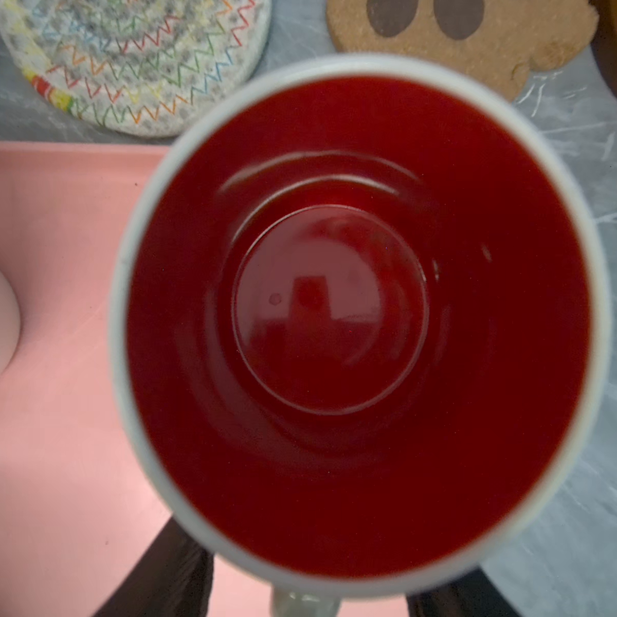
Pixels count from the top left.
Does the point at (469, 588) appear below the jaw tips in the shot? yes
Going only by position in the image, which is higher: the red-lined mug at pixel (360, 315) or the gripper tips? the red-lined mug at pixel (360, 315)
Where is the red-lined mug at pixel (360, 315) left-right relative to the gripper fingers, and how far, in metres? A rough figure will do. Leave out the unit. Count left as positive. -0.02
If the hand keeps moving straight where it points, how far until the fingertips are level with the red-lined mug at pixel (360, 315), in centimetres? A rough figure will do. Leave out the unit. 5
